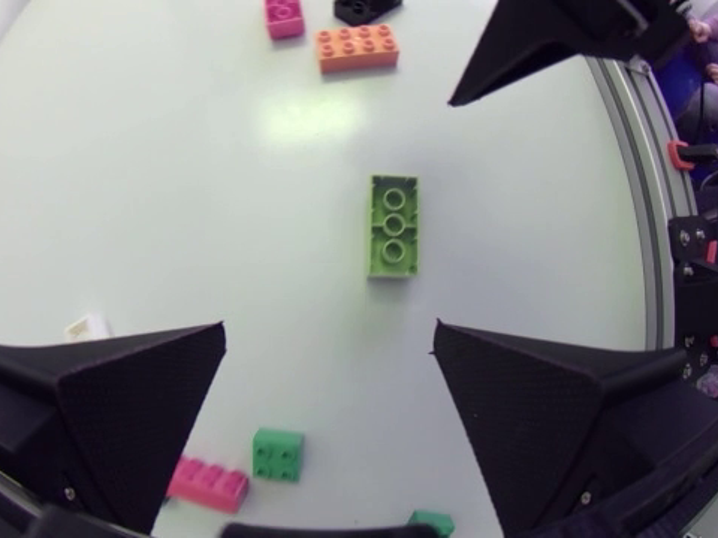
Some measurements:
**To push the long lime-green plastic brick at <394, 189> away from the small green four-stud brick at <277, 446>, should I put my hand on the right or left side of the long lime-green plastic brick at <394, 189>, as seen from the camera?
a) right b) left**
b)

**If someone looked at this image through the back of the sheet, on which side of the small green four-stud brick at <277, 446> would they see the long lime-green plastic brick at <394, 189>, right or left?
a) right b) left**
b)

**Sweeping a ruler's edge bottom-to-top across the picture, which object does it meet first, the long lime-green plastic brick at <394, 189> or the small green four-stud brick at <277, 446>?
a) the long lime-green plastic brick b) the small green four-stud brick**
b)

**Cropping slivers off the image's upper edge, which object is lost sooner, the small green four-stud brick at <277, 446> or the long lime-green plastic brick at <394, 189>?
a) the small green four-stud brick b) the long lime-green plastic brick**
b)

